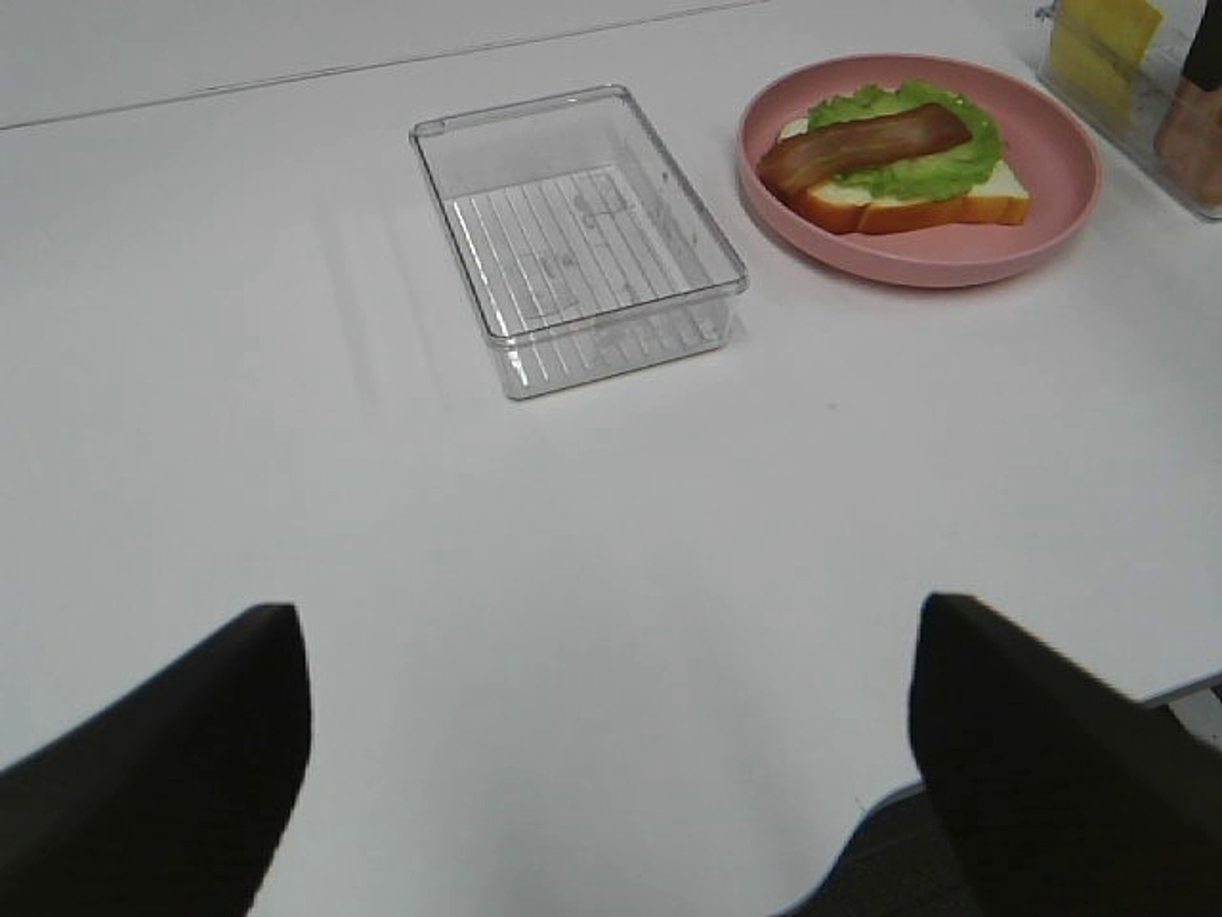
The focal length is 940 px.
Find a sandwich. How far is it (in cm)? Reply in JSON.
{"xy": [881, 161], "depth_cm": 55.0}
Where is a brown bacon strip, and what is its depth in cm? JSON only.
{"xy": [804, 161], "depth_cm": 55.1}
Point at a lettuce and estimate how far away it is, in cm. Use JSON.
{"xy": [940, 176], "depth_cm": 54.6}
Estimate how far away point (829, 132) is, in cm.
56.2
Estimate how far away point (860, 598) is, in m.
0.401
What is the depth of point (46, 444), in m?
0.455
